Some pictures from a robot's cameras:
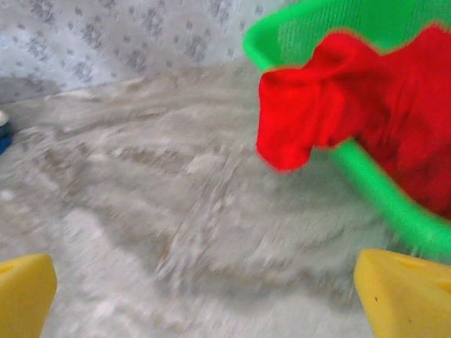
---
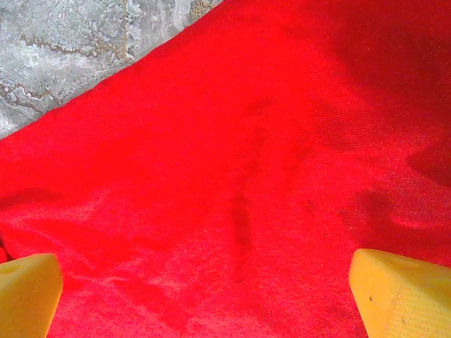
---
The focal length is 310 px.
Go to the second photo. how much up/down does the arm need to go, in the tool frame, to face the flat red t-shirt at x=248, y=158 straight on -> Up by 1.6 centimeters
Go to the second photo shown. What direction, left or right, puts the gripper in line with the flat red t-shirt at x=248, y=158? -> Right
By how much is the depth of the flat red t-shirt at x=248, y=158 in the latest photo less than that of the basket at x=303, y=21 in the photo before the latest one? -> 30.7 centimeters
